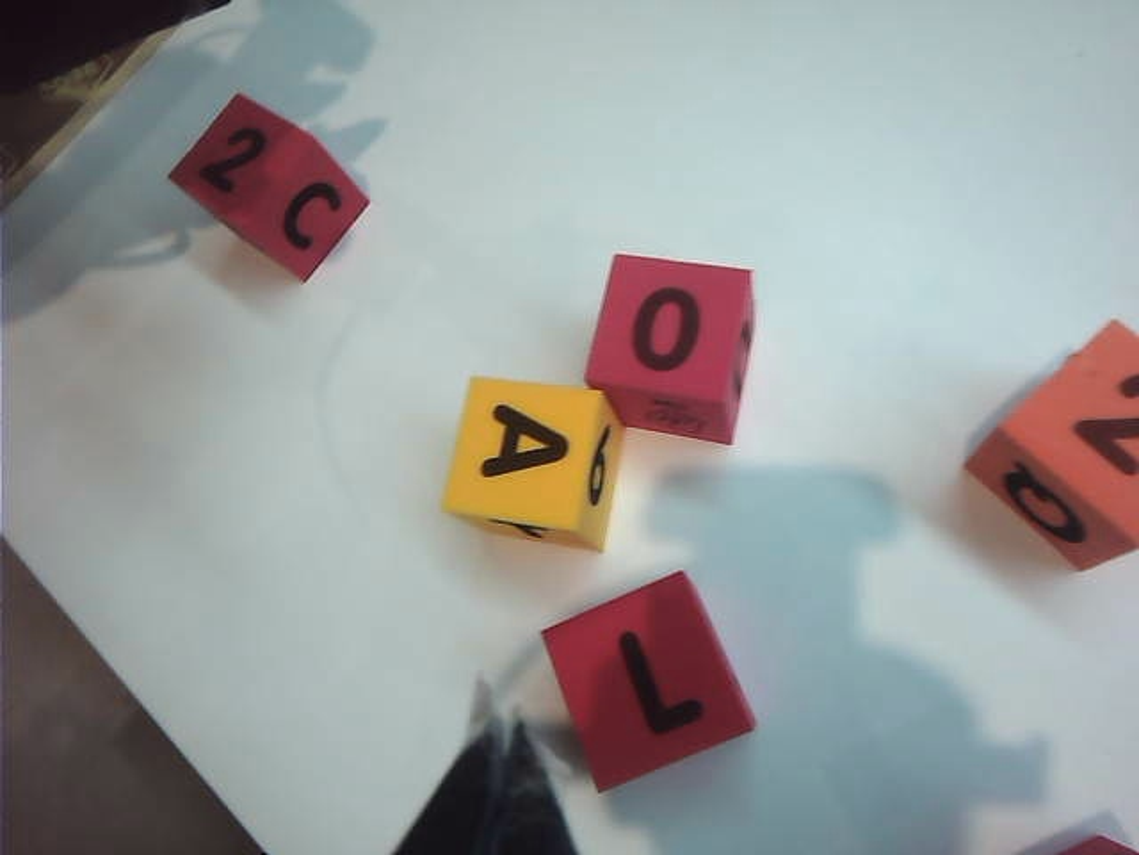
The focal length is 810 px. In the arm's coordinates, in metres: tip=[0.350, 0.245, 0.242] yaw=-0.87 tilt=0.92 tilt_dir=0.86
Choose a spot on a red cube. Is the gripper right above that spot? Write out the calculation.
Red cube: pixel (654, 695)
Spot straight below the gripper: (666, 734)
Offset right in the image ~ -0.004 m
Offset up in the image ~ 0.011 m
Image right, in the arm's axes = (cos(yaw), sin(yaw)) = (cos(-0.87), sin(-0.87)) = (0.645, -0.764)
Image up, in the arm's axes = (-sin(yaw), cos(yaw)) = (0.764, 0.645)
Move = offset right * image right + offset up * image up = -0.004 * (0.645, -0.764) + 0.011 * (0.764, 0.645) = (0.006, 0.010) m
Target = tip + move = (0.350, 0.245) + (0.006, 0.010) = (0.356, 0.255) m
Length of the move = sqrt(0.006**2 + 0.010**2) = 0.012 m
Lined up (within 0.02 m)? 0.012 < 0.02, so yes
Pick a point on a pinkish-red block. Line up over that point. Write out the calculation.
Pinkish-red block: pixel (670, 351)
Spot straight below the gripper: (666, 734)
Offset right in the image ~ 0.004 m
Offset up in the image ~ 0.123 m
Image right, in the arm's axes = (cos(yaw), sin(yaw)) = (cos(-0.87), sin(-0.87)) = (0.645, -0.764)
Image up, in the arm's axes = (-sin(yaw), cos(yaw)) = (0.764, 0.645)
Move = offset right * image right + offset up * image up = 0.004 * (0.645, -0.764) + 0.123 * (0.764, 0.645) = (0.097, 0.076) m
Target = tip + move = (0.350, 0.245) + (0.097, 0.076) = (0.447, 0.321) m
Length of the move = sqrt(0.097**2 + 0.076**2) = 0.123 m
Already lined up (within 0.02 m)? 0.123 >= 0.02, so no
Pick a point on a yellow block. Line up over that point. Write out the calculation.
Yellow block: pixel (536, 462)
Spot straight below the gripper: (666, 734)
Offset right in the image ~ -0.042 m
Offset up in the image ~ 0.087 m
Image right, in the arm's axes = (cos(yaw), sin(yaw)) = (cos(-0.87), sin(-0.87)) = (0.645, -0.764)
Image up, in the arm's axes = (-sin(yaw), cos(yaw)) = (0.764, 0.645)
Move = offset right * image right + offset up * image up = -0.042 * (0.645, -0.764) + 0.087 * (0.764, 0.645) = (0.039, 0.088) m
Target = tip + move = (0.350, 0.245) + (0.039, 0.088) = (0.389, 0.333) m
Length of the move = sqrt(0.039**2 + 0.088**2) = 0.096 m
Already lined up (within 0.02 m)? 0.096 >= 0.02, so no
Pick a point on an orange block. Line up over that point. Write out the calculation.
Orange block: pixel (1061, 458)
Spot straight below the gripper: (666, 734)
Offset right in the image ~ 0.119 m
Offset up in the image ~ 0.079 m
Image right, in the arm's axes = (cos(yaw), sin(yaw)) = (cos(-0.87), sin(-0.87)) = (0.645, -0.764)
Image up, in the arm's axes = (-sin(yaw), cos(yaw)) = (0.764, 0.645)
Move = offset right * image right + offset up * image up = 0.119 * (0.645, -0.764) + 0.079 * (0.764, 0.645) = (0.137, -0.040) m
Target = tip + move = (0.350, 0.245) + (0.137, -0.040) = (0.487, 0.205) m
Length of the move = sqrt(0.137**2 + (-0.040)**2) = 0.143 m
Already lined up (within 0.02 m)? 0.143 >= 0.02, so no
